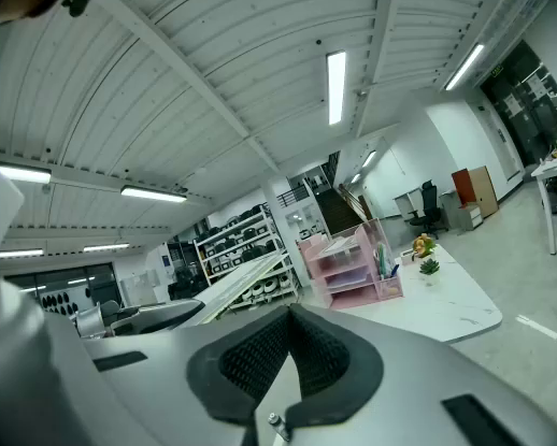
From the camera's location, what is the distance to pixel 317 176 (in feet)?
20.754

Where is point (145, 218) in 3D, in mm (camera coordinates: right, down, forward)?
(-3272, -103, 3431)

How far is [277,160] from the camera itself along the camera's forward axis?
356.1cm

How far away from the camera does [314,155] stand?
3461 mm

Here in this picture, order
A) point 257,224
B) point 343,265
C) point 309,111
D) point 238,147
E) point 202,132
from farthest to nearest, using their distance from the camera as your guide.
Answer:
point 257,224 → point 238,147 → point 309,111 → point 202,132 → point 343,265

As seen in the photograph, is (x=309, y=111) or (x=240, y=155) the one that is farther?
(x=240, y=155)

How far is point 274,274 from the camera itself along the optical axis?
327.1cm

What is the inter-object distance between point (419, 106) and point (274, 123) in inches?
112.56

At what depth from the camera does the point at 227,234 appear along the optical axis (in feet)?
12.447

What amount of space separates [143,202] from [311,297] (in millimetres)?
3767

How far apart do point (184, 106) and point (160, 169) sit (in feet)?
3.967

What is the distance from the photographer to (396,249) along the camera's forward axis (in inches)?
112.66

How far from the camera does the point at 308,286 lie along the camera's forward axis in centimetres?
343.0

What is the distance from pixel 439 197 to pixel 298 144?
3050 mm

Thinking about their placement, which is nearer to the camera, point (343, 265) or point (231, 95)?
point (343, 265)

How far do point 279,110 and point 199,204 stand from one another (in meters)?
2.713

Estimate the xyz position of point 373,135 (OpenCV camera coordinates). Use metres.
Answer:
(2.270, -2.126, 3.260)

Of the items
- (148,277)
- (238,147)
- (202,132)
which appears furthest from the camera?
(148,277)

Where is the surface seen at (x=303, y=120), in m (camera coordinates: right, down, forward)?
(0.411, -1.756, 2.489)

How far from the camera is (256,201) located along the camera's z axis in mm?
5155

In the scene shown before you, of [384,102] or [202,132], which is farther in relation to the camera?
[384,102]

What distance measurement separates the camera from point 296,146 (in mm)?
3235

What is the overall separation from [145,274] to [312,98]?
23.021 ft
